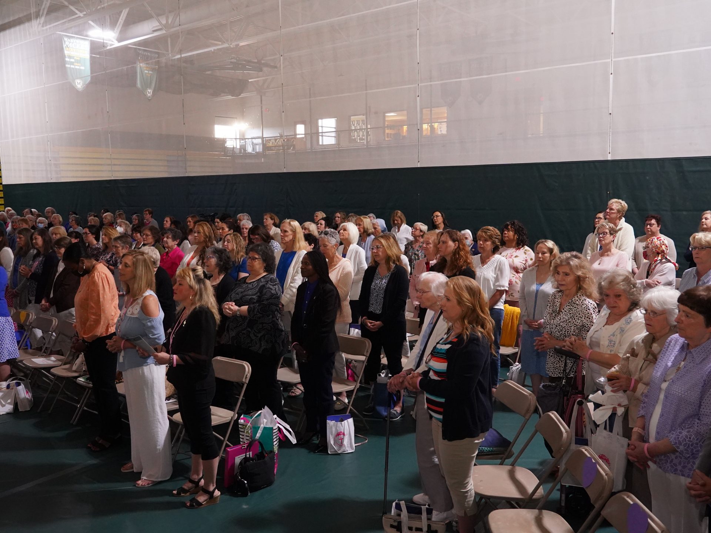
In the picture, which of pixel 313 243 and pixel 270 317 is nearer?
pixel 270 317

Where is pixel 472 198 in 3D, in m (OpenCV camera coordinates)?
(2.02, -1.17, 10.29)

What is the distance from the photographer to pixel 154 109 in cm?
1607

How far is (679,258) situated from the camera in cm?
845

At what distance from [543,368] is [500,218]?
569 centimetres

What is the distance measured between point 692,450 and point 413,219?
8.72 metres

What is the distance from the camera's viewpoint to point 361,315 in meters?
5.61

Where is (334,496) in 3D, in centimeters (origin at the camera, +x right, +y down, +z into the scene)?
(-14, 158, 403)

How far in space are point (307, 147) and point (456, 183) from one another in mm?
3831

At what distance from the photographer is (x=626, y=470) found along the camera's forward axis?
3.17m

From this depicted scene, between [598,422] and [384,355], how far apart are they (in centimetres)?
291

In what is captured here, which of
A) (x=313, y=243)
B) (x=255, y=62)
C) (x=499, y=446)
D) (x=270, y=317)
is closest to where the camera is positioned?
(x=499, y=446)

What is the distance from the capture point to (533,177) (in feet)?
31.5

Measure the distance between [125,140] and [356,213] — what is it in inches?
346

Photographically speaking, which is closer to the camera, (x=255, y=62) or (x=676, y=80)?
(x=676, y=80)

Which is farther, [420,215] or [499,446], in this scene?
[420,215]

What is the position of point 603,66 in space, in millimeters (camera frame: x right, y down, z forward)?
(3649, -2948, 8836)

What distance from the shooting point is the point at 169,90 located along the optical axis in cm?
1556

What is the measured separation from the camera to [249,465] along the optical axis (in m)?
4.09

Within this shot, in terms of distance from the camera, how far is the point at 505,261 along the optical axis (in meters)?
5.64

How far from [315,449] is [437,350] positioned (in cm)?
196

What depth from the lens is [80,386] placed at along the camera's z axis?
6527mm

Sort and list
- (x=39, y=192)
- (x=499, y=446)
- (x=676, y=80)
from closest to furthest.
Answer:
(x=499, y=446)
(x=676, y=80)
(x=39, y=192)
